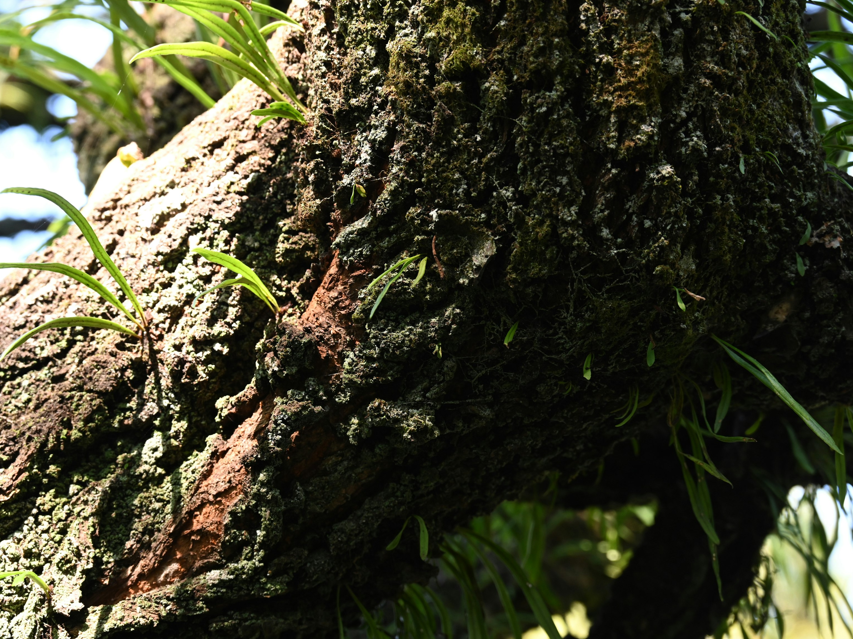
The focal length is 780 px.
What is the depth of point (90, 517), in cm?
52.0
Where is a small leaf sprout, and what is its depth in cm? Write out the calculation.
Position in the image: (71, 274)
Edges: (1, 193), (144, 329)
Size in the image = √((144 - 1)² + (329 - 193)²) = 197 px
Real size ≈ 13.1 cm
Depth = focal length · real size / size in the image = 780 · 13.1 / 197 = 51.9 cm
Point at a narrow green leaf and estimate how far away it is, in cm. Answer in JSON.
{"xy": [55, 270], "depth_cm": 51.6}
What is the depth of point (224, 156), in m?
0.562
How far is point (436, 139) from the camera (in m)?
0.466
